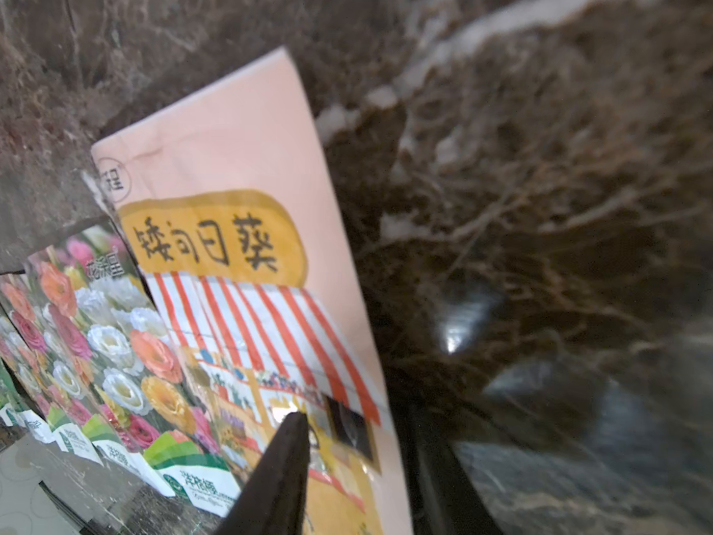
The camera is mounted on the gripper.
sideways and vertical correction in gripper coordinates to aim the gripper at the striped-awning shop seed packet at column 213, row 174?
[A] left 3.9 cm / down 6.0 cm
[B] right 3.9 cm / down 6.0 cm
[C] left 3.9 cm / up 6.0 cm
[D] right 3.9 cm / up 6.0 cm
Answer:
[C] left 3.9 cm / up 6.0 cm
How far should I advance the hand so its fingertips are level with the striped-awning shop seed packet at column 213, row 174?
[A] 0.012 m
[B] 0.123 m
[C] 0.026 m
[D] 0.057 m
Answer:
[C] 0.026 m
